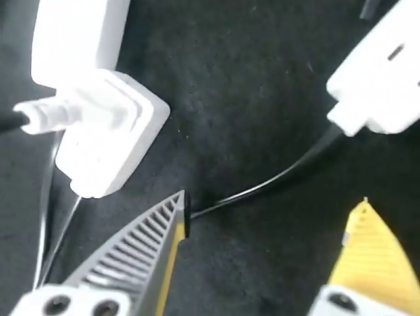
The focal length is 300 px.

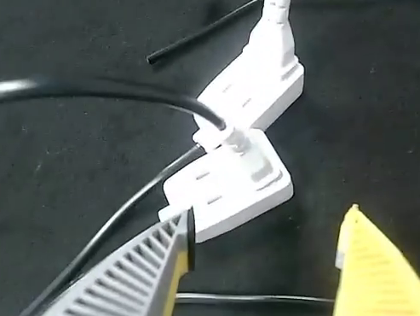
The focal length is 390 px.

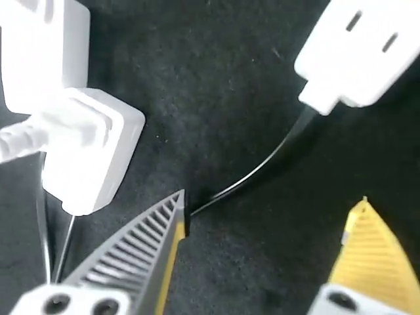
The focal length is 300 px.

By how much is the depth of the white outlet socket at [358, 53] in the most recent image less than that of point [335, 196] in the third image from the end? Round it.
0.03 m
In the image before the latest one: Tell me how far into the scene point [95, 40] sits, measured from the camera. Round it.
0.22 m
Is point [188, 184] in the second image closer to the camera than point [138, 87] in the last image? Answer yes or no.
no
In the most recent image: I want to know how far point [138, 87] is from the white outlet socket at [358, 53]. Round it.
0.08 m
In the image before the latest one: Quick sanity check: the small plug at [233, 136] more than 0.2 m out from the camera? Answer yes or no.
no
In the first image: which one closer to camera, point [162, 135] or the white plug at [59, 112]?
the white plug at [59, 112]
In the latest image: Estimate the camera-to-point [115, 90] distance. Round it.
0.13 m
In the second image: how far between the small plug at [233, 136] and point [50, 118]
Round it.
0.13 m
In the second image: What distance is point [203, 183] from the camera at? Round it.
0.15 m
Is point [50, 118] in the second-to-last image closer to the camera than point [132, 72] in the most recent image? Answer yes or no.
no
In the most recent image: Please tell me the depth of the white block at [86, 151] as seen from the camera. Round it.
0.11 m
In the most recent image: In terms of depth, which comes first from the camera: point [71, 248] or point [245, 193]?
point [245, 193]
